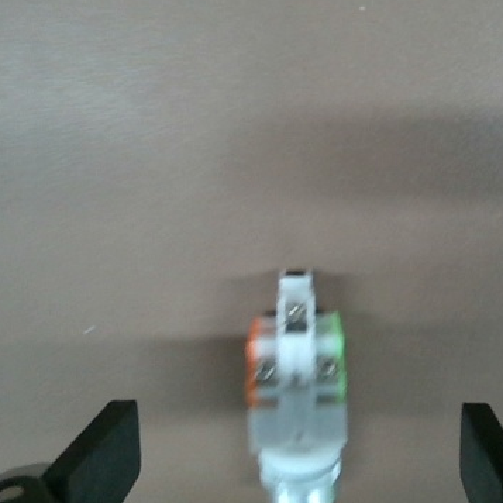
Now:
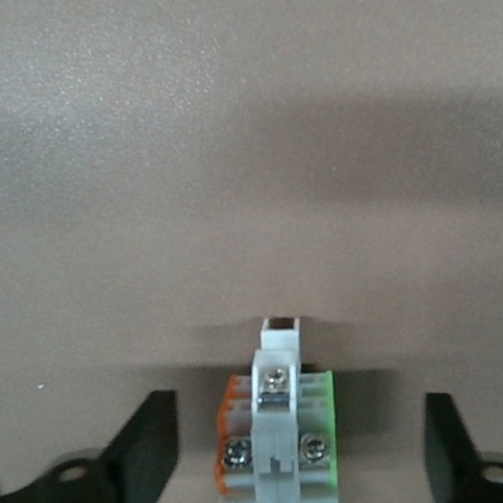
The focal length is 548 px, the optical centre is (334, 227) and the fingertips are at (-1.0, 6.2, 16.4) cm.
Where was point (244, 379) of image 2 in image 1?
[264, 320]
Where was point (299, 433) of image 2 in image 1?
[314, 356]
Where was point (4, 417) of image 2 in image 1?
[58, 357]
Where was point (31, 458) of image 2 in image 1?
[83, 390]
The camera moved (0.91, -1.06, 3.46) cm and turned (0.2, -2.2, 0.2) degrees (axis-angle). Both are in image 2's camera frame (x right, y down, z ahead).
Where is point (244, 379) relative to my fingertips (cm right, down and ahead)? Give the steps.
Match in image 1: (264, 320)
Lens distortion: small
Corrected for the turn = (264, 320) rotated by (-0.2, 2.2, -0.2) degrees = (286, 322)
Disparity in y = 322 - 379 = -57 px
Pixels from centre = 322 - 227 = 95 px
Depth = (focal length * move down - pixels from centre * move ahead) / disparity = (548 * (-1.06) - 95 * 3.46) / (-57) = (-580.88 - 328.7) / (-57) = -909.58 / (-57) = 16.0 cm
Right of the camera = (x - centre x) * depth / focal length = (244 - 334) * 16.0 / 548 = -2.6 cm
Down from the camera = (y - centre y) * depth / focal length = (379 - 227) * 16.0 / 548 = 4.4 cm
Offset = (right, down, depth) - fingertips = (-2.6, 4.4, 16.0) - (-1.0, 6.2, 16.4) = (-1.6, -1.8, -0.4) cm
Between the fingers? no
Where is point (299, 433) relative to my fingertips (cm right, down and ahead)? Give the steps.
Match in image 1: (314, 356)
Lens distortion: small
Corrected for the turn = (314, 356) rotated by (-0.2, 2.2, -0.2) degrees = (335, 358)
Disparity in y = 358 - 433 = -75 px
Pixels from centre = 358 - 227 = 131 px
Depth = (focal length * move down - pixels from centre * move ahead) / disparity = (548 * (-1.06) - 131 * 3.46) / (-75) = (-580.88 - 453.26) / (-75) = -1034.14 / (-75) = 13.8 cm
Right of the camera = (x - centre x) * depth / focal length = (299 - 334) * 13.8 / 548 = -0.9 cm
Down from the camera = (y - centre y) * depth / focal length = (433 - 227) * 13.8 / 548 = 5.2 cm
Offset = (right, down, depth) - fingertips = (-0.9, 5.2, 13.8) - (-1.0, 6.2, 16.4) = (0.1, -1.0, -2.6) cm
Between the fingers? maybe
